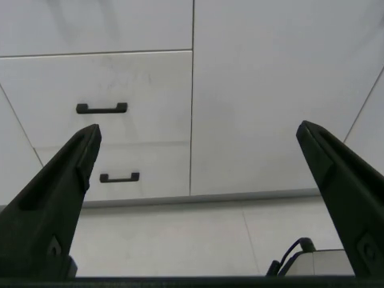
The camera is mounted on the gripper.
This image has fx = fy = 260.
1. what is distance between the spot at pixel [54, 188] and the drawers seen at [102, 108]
roughly 48.1 cm
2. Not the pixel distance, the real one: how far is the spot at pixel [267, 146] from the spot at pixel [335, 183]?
roughly 57.4 cm
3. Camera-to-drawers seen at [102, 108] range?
roughly 53.9 cm
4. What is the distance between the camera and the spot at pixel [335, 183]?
roughly 10.2 cm
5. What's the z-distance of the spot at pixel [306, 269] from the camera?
roughly 48.4 cm
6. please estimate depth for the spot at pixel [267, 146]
roughly 66.0 cm
